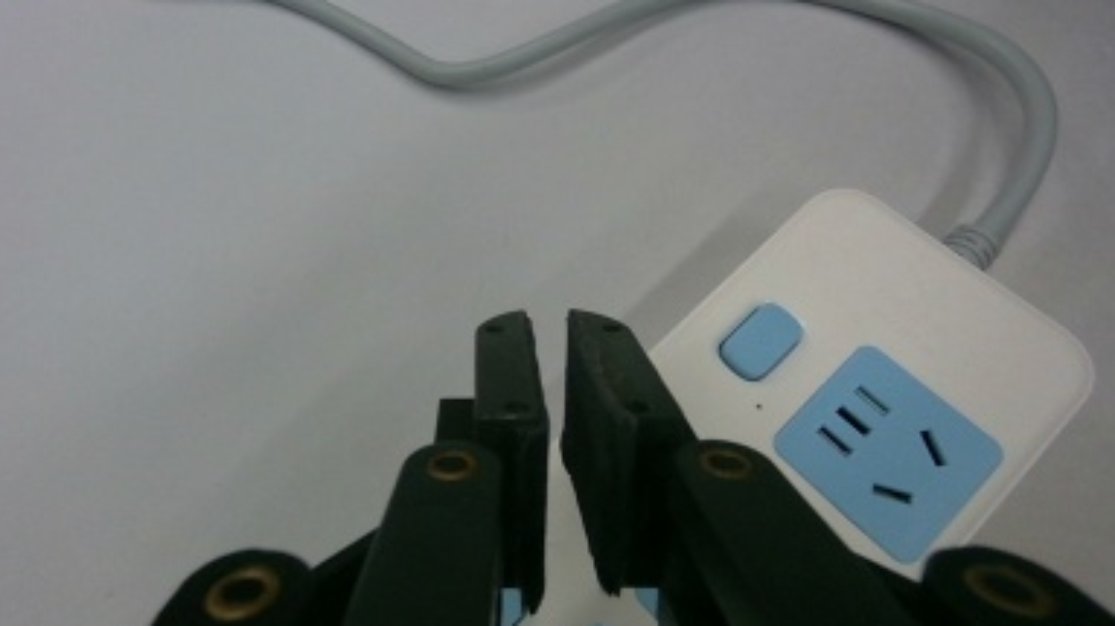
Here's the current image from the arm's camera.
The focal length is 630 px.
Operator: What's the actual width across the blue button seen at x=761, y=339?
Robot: 1.2cm
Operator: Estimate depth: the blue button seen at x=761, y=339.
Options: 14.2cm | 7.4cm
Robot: 14.2cm
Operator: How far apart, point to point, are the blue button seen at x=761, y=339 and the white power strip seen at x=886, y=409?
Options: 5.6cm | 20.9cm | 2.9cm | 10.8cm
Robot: 2.9cm
